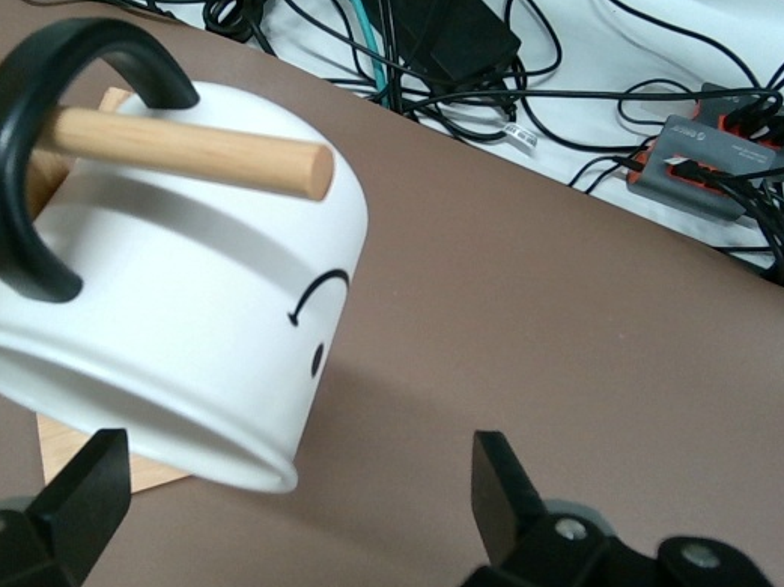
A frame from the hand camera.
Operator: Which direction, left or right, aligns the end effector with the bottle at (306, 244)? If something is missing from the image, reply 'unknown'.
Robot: unknown
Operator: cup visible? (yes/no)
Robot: yes
